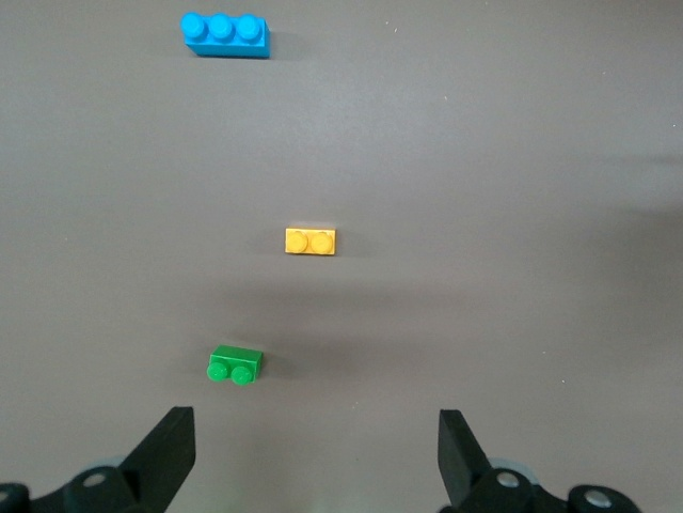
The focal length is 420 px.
Prompt: As seen in the frame, should the blue three-stud brick seen at x=219, y=34 be carried up or down to reach the green brick seen at x=238, y=363?
Response: Down.

Prompt: In the image, to move the green brick seen at x=238, y=363 to the yellow block seen at x=302, y=241, is the direction down or up?
Response: Up.

Prompt: Tell me which way the blue three-stud brick seen at x=219, y=34 should move sideways to be centred in the frame.
Response: Right.

